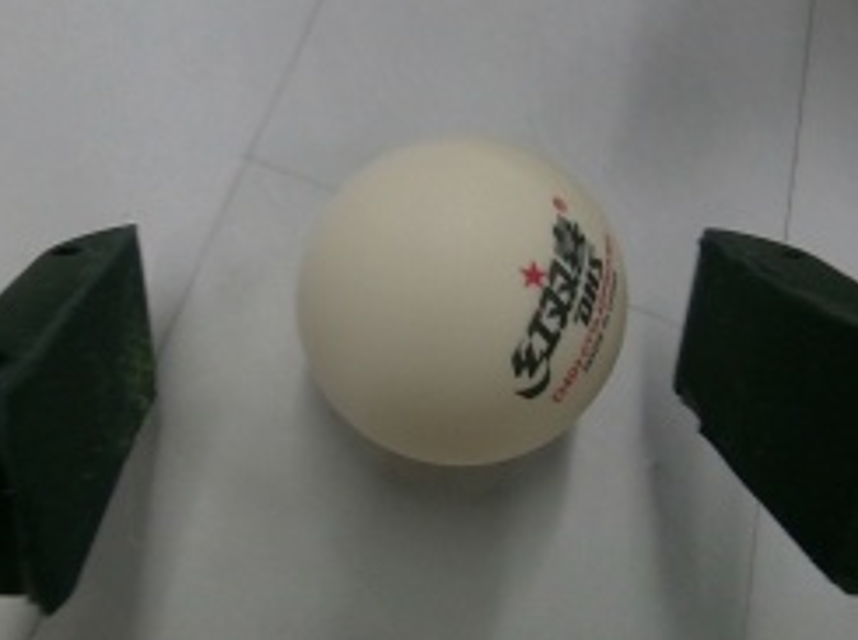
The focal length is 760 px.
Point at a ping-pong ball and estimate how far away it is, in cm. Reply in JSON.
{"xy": [464, 299], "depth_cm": 7.6}
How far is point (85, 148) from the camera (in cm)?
11.5
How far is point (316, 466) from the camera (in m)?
0.105
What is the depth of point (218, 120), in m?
0.121
